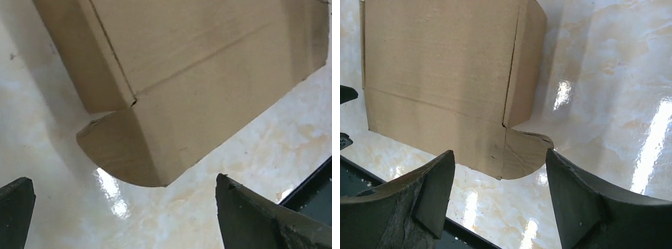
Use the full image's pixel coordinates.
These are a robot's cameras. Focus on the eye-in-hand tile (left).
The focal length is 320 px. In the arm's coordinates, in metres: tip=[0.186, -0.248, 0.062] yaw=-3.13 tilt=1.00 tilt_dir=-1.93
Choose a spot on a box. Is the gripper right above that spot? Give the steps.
Box: pixel (181, 39)
Going straight down, the gripper lands at: (82, 177)
Offset right in the picture ≈ 0.032 m
Offset up in the picture ≈ 0.074 m
Picture right, in the arm's axes = (cos(yaw), sin(yaw)) = (cos(-3.13), sin(-3.13)) = (-1.000, -0.012)
Picture up, in the arm's axes = (-sin(yaw), cos(yaw)) = (0.012, -1.000)
Move = offset right × picture right + offset up × picture up = 0.032 × (-1.000, -0.012) + 0.074 × (0.012, -1.000) = (-0.031, -0.074) m
Target = tip + move = (0.186, -0.248) + (-0.031, -0.074) = (0.155, -0.322) m
Distance to move = √((-0.031)² + (-0.074)²) = 0.080 m
Lined up (within 0.02 m)? 0.080 ≥ 0.02, so no
